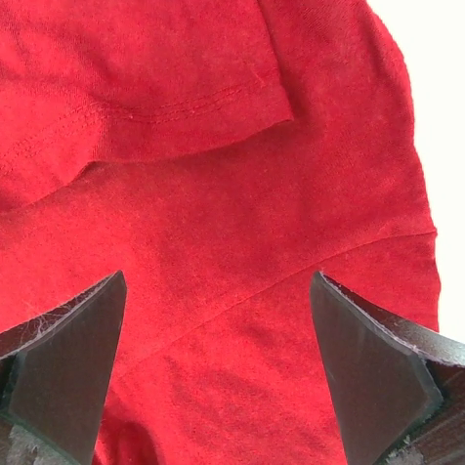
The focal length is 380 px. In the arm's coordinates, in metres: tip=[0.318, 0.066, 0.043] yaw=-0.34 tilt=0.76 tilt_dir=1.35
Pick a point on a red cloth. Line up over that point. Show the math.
Red cloth: pixel (213, 147)
Spot straight below the gripper: (224, 268)
Error right in the image ≈ -0.004 m
Error up in the image ≈ 0.055 m
Image right, in the arm's axes = (cos(yaw), sin(yaw)) = (cos(-0.34), sin(-0.34)) = (0.943, -0.333)
Image up, in the arm's axes = (-sin(yaw), cos(yaw)) = (0.333, 0.943)
Move = error right · image right + error up · image up = -0.004 · (0.943, -0.333) + 0.055 · (0.333, 0.943) = (0.015, 0.053) m
Goal = tip + move = (0.318, 0.066) + (0.015, 0.053) = (0.333, 0.119) m
Length of the move = √(0.015² + 0.053²) = 0.055 m
Lined up already (within 0.02 m)? 0.055 ≥ 0.02, so no
